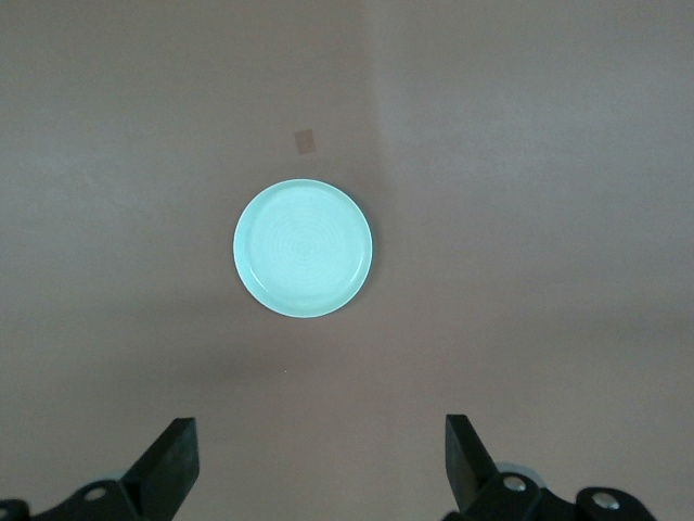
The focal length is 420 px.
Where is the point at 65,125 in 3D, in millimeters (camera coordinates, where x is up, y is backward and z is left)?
(186, -555, 379)

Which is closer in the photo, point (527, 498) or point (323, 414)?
point (527, 498)

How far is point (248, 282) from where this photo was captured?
0.577m

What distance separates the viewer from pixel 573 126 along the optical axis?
1.803 feet

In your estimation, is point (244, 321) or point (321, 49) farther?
point (244, 321)

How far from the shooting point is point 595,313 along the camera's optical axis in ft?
1.915

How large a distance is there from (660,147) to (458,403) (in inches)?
17.34

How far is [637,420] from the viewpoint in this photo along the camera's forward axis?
60.6cm

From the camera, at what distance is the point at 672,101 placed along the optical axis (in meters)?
0.544

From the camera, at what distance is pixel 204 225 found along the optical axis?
57.2 cm

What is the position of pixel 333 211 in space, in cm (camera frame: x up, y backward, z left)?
(7.2, -56.5, 2.3)

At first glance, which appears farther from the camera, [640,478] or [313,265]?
[640,478]

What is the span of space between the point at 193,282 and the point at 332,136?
0.906 ft

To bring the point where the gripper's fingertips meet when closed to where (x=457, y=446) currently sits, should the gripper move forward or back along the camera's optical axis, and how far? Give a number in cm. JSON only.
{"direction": "back", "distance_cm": 3.5}

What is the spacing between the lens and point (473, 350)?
0.593 metres

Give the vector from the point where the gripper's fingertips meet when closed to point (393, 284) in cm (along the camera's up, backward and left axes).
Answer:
(3.5, -41.8, -6.9)

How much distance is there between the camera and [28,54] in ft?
1.782

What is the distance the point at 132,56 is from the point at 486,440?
0.717 m

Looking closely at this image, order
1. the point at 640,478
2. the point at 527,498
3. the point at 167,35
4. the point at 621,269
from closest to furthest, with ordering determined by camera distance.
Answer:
the point at 527,498
the point at 167,35
the point at 621,269
the point at 640,478

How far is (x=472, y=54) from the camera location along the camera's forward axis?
539mm

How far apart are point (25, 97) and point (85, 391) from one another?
41.1 centimetres

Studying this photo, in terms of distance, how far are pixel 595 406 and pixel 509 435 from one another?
0.432 ft

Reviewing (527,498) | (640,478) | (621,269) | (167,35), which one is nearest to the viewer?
(527,498)

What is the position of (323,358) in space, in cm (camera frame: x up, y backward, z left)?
(-13.3, -59.7, 3.8)

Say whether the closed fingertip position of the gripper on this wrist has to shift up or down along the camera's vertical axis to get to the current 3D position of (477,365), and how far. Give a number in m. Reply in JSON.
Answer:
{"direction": "down", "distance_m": 0.080}

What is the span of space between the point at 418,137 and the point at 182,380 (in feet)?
1.551

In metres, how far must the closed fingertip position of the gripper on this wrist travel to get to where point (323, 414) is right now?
0.470
